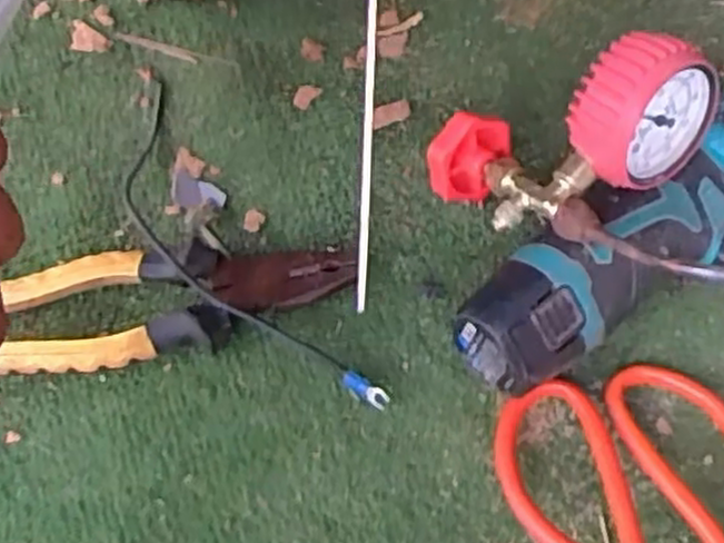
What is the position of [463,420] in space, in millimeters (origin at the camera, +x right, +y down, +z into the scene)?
(45, 64, 383)

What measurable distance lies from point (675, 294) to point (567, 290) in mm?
86

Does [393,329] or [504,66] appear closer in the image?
[393,329]

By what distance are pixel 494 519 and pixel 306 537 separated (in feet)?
0.26

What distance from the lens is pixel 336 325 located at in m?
0.39

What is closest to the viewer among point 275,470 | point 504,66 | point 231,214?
point 275,470

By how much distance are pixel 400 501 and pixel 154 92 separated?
232 millimetres

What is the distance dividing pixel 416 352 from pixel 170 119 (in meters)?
0.17

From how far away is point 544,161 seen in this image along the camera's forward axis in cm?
44.0

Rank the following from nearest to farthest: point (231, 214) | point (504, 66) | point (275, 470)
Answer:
point (275, 470), point (231, 214), point (504, 66)

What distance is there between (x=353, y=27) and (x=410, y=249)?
137mm

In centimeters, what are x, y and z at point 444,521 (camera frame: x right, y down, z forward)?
(3.5, 10.3, 36.8)

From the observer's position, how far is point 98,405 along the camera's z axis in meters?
0.38

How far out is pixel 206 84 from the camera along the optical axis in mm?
433

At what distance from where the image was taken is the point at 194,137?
1.392 feet

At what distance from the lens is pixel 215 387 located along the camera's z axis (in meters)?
0.38

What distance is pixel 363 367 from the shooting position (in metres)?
0.38

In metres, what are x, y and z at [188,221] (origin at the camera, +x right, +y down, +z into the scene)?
(-0.083, -0.024, 0.408)

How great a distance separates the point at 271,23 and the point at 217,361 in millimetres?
186

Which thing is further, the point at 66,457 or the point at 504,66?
the point at 504,66

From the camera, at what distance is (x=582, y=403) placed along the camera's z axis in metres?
0.38

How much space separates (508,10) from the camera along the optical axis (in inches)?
18.59
